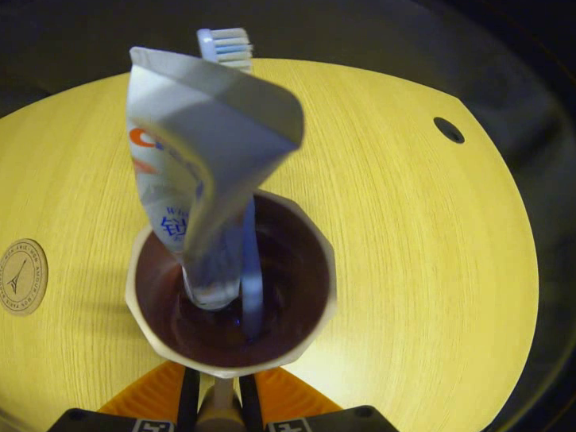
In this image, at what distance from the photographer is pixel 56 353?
12.4 cm

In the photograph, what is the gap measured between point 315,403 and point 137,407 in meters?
0.072

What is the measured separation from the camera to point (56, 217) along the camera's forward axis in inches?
7.02

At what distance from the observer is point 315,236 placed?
3.87 inches

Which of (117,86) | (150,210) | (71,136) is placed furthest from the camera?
(117,86)

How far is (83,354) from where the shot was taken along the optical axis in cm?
13.2

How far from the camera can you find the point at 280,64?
31.5 cm

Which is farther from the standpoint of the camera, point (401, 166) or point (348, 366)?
point (401, 166)

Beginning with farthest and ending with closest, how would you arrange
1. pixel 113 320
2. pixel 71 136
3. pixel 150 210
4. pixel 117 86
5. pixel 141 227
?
pixel 117 86
pixel 71 136
pixel 141 227
pixel 113 320
pixel 150 210

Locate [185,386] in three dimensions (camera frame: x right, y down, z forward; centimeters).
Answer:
(-4.0, 8.6, 8.3)

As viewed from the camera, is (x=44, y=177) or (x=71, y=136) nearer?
(x=44, y=177)

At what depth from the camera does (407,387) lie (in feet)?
0.537

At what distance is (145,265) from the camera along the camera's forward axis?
0.085 meters

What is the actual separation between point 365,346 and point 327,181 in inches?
6.43

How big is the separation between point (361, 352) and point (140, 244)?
186 millimetres

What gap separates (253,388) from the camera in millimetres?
90

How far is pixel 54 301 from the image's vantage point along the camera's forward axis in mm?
145

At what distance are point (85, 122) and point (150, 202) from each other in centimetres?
30.1

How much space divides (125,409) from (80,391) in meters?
0.154

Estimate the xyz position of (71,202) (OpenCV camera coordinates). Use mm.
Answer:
(-210, -24, 188)

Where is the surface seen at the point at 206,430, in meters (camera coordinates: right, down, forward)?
(-0.021, 0.085, 0.056)

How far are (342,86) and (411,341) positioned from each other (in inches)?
13.44

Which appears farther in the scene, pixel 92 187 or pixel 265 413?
pixel 92 187
